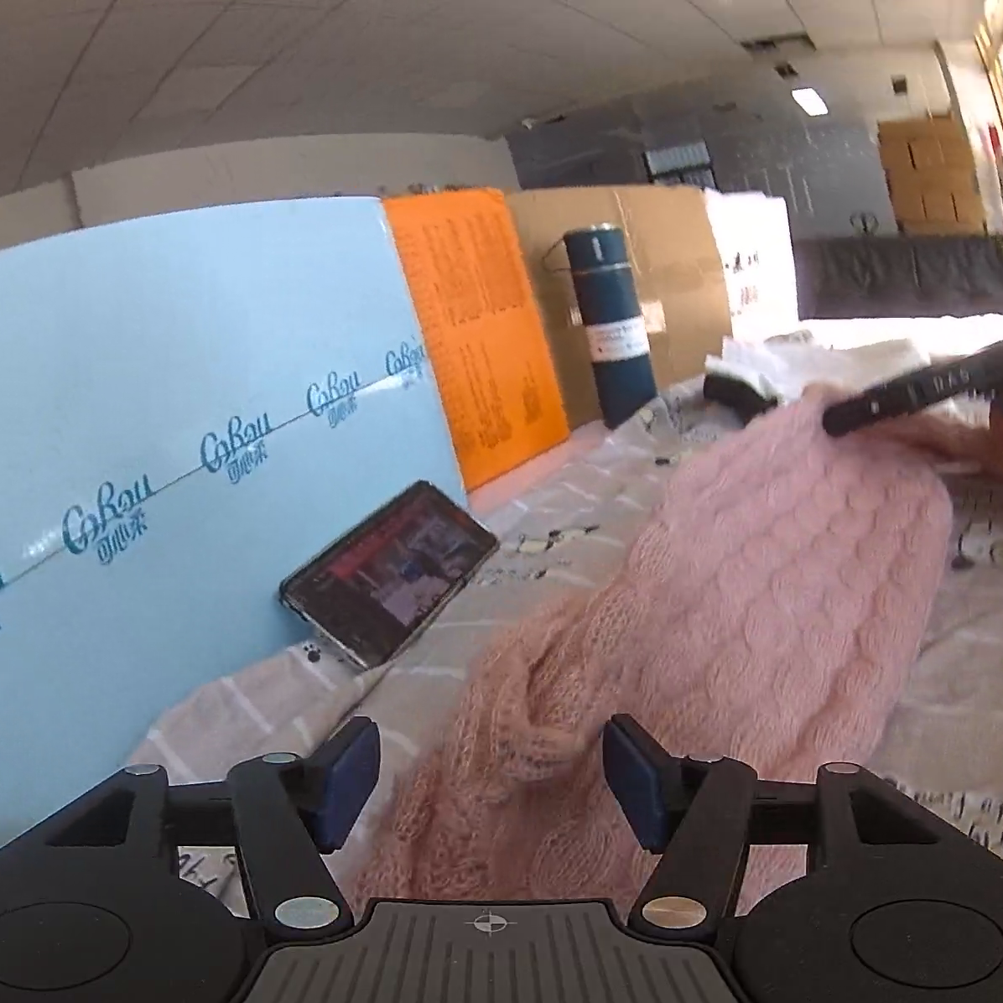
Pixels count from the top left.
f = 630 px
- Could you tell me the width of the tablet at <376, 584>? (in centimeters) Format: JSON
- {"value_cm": 7.4}
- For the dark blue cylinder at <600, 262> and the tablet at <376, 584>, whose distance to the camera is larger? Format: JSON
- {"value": "dark blue cylinder"}
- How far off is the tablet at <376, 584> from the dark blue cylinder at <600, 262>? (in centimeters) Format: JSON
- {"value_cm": 41.3}
